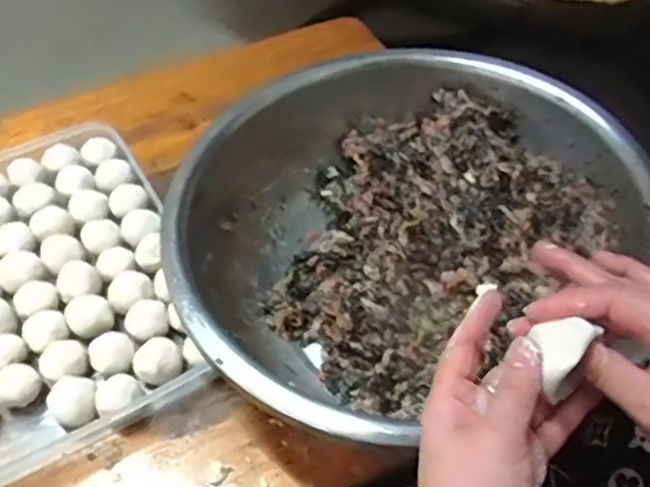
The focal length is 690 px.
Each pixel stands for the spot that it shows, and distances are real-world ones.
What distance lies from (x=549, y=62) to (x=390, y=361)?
4.291 feet

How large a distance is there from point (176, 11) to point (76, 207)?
132.1 centimetres

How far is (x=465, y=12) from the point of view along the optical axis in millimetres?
1606

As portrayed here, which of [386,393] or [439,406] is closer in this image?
[439,406]

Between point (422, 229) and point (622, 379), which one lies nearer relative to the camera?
point (622, 379)

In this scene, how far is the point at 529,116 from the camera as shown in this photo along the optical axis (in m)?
0.64

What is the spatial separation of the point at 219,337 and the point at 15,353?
0.757 feet

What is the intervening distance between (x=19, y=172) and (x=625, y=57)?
118.3 centimetres

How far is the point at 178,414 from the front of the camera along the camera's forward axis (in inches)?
22.99

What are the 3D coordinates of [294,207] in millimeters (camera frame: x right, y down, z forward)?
(-31, -36, 694)

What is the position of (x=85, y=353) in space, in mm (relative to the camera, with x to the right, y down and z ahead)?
(-207, 96, 590)

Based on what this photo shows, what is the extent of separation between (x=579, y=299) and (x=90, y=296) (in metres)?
0.44

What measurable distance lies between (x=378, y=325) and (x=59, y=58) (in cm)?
161.9

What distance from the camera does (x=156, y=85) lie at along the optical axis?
88.0 centimetres

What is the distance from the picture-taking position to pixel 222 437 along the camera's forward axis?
0.57 meters

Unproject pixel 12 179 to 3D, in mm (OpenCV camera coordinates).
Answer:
(-327, -67, 725)

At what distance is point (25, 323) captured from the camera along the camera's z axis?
2.007 feet

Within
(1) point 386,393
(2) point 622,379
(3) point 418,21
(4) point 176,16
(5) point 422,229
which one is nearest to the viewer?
(2) point 622,379

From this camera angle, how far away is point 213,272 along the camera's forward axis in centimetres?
58.6

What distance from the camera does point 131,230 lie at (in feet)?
2.22

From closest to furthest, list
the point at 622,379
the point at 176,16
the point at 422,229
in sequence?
the point at 622,379 → the point at 422,229 → the point at 176,16

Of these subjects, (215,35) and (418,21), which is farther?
(215,35)

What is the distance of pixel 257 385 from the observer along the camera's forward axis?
0.45 m
